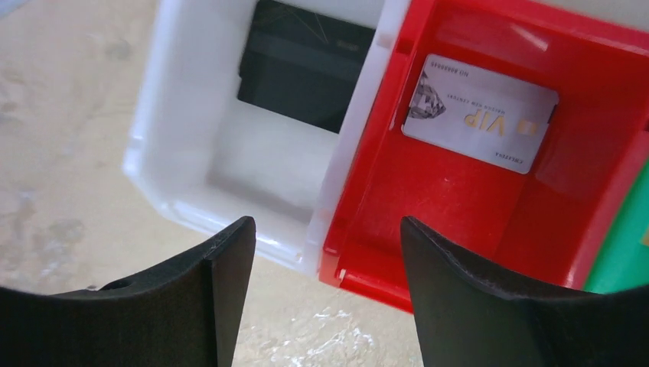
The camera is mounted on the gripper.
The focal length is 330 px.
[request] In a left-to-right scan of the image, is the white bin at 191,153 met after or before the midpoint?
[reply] before
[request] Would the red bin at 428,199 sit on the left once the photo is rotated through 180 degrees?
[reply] yes
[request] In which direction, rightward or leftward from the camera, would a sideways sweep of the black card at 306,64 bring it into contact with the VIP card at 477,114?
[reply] rightward
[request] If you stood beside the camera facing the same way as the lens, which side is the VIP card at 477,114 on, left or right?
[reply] right
